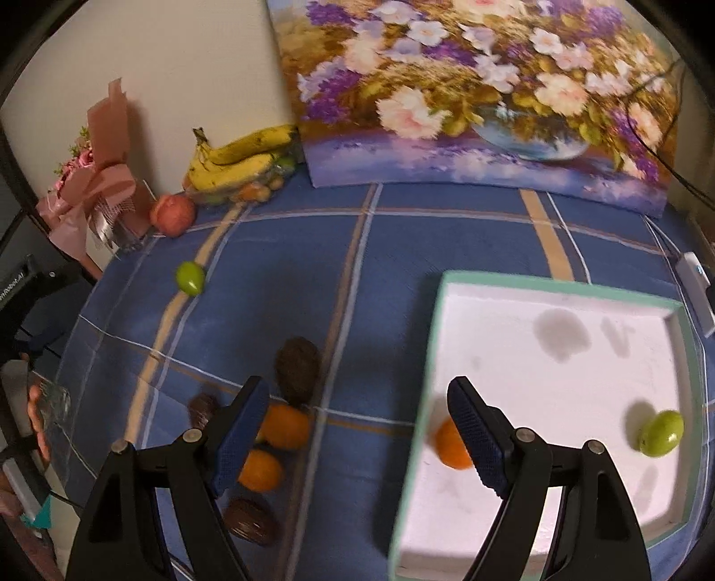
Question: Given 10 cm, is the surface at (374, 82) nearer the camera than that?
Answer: no

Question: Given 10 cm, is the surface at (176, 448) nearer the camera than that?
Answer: yes

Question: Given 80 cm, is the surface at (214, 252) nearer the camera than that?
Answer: yes

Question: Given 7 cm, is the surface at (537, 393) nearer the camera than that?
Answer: no

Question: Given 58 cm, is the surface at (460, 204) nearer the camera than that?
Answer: yes

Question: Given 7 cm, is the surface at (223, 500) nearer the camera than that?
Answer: no

